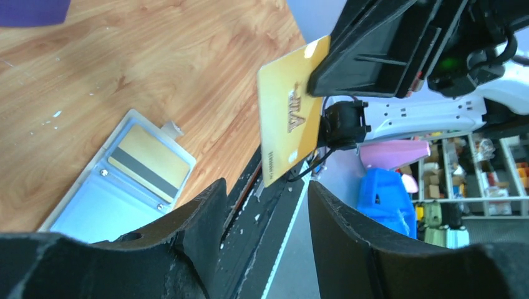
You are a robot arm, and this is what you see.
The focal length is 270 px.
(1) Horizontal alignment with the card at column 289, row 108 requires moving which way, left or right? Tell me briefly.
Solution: I'd say right.
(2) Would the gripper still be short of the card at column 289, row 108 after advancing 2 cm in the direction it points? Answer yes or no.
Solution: Yes.
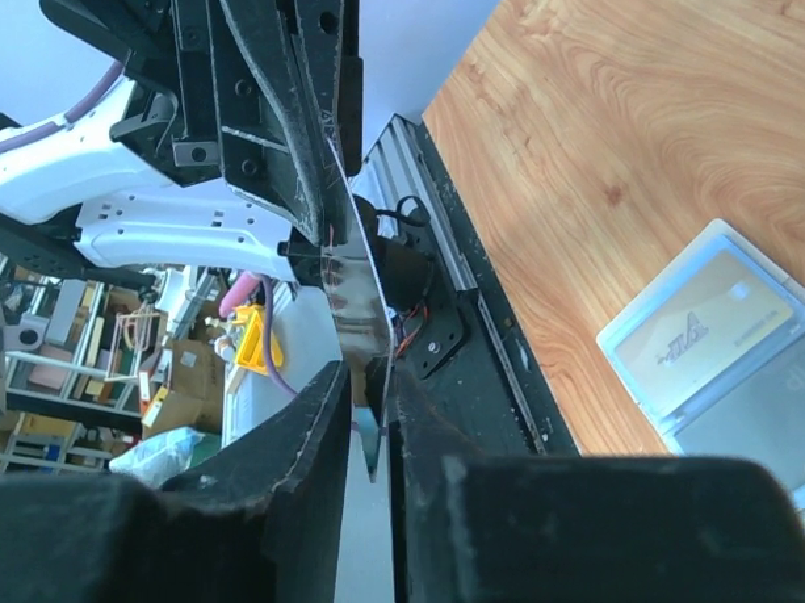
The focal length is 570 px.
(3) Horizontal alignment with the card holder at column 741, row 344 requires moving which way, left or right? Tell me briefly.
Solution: I'd say right.
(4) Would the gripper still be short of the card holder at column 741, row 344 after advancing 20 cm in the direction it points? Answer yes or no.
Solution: No.
